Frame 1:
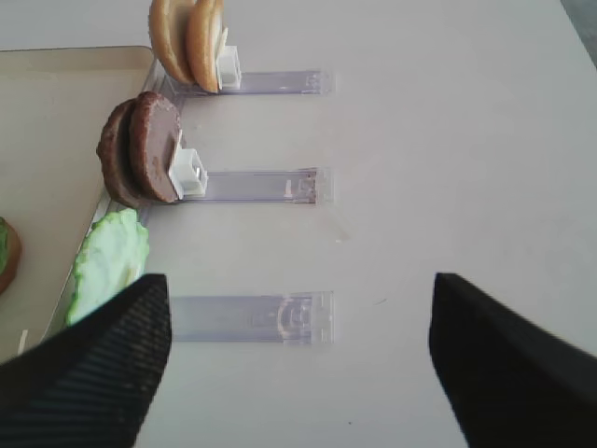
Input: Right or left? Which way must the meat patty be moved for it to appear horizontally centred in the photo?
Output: right
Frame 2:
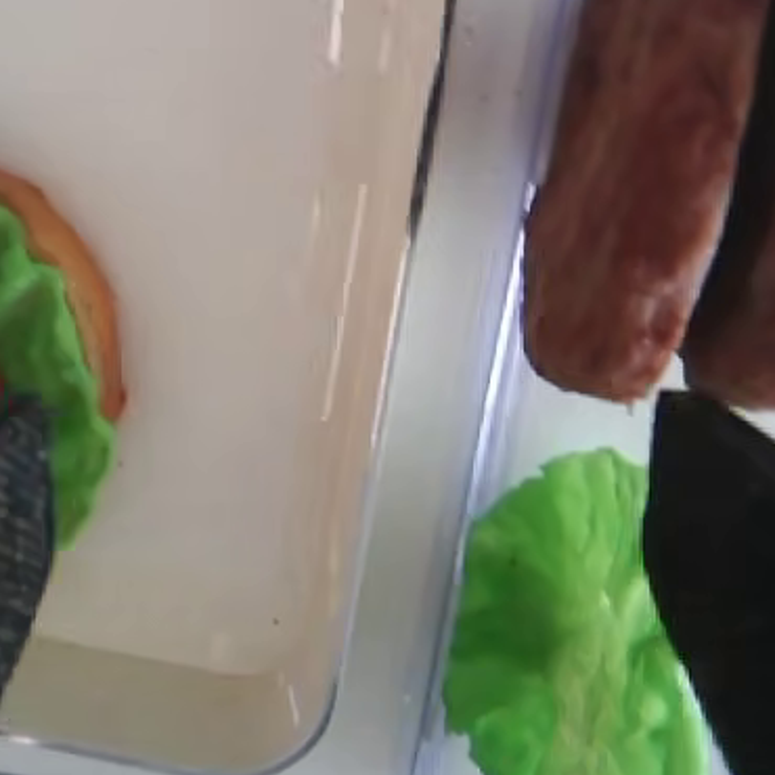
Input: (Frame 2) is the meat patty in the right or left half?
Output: right
